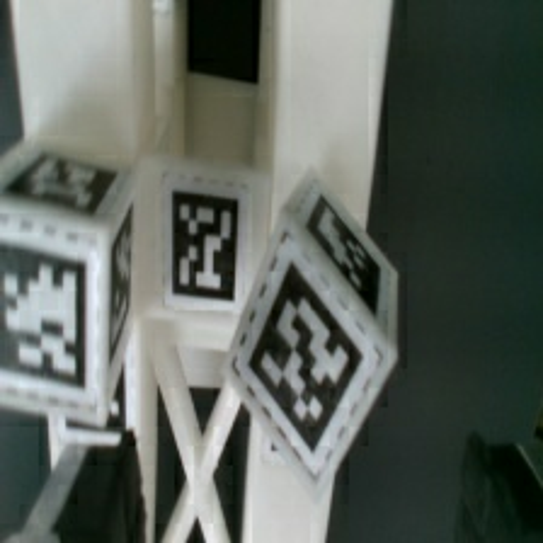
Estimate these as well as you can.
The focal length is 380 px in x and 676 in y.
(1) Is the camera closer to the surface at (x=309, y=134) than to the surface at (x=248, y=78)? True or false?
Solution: True.
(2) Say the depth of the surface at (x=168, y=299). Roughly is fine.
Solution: 12 centimeters.
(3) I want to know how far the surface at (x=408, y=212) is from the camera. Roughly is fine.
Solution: 23 centimeters.
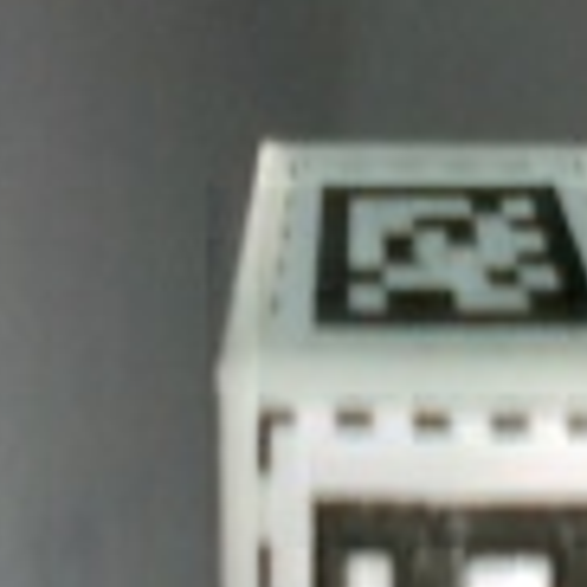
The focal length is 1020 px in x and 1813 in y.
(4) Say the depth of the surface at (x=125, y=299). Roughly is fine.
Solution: 13 centimeters.
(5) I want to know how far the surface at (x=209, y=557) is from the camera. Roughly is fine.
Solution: 14 centimeters.
